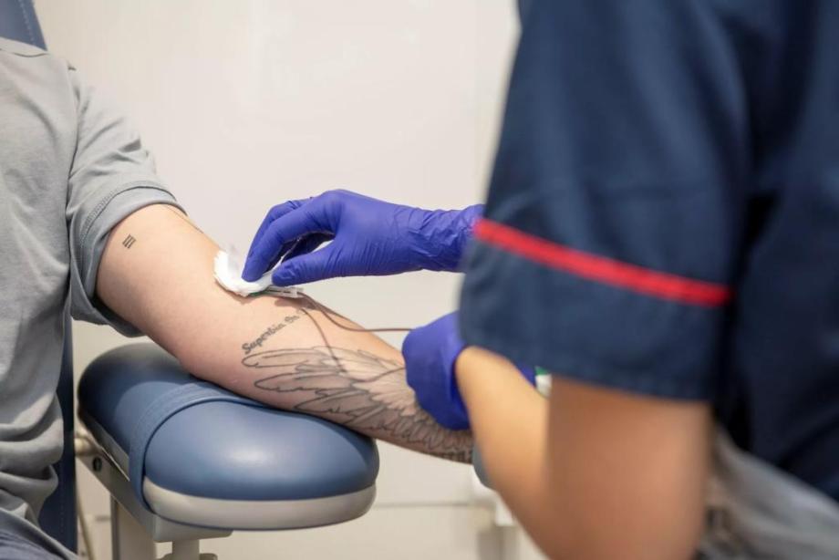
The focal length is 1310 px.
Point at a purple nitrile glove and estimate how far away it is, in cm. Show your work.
Position in the image: (357, 238)
Opposite edges: (251, 245), (470, 233)
Size in the image = √((470 - 251)² + (245 - 233)²) = 219 px
Real size ≈ 23.2 cm
Distance = focal length × real size / size in the image = 1310 × 23.2 / 219 = 138.8 cm
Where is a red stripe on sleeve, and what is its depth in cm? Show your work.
Position in the image: (602, 266)
Opposite edges: (474, 230), (726, 301)
Size in the image = √((726 - 474)² + (301 - 230)²) = 262 px
Real size ≈ 15.5 cm
Distance = focal length × real size / size in the image = 1310 × 15.5 / 262 = 77.5 cm
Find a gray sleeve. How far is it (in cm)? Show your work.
Position in the image: (103, 195)
Opposite edges: (94, 321), (108, 106)
Size in the image = √((108 - 94)² + (321 - 106)²) = 215 px
Real size ≈ 22.8 cm
Distance = focal length × real size / size in the image = 1310 × 22.8 / 215 = 138.9 cm
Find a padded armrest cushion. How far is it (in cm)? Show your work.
Position in the image: (215, 437)
Opposite edges: (78, 393), (374, 483)
Size in the image = √((374 - 78)² + (483 - 393)²) = 309 px
Real size ≈ 28.4 cm
Distance = focal length × real size / size in the image = 1310 × 28.4 / 309 = 120.4 cm
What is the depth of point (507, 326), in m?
0.793
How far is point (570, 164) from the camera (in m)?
0.775
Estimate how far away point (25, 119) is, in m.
1.370
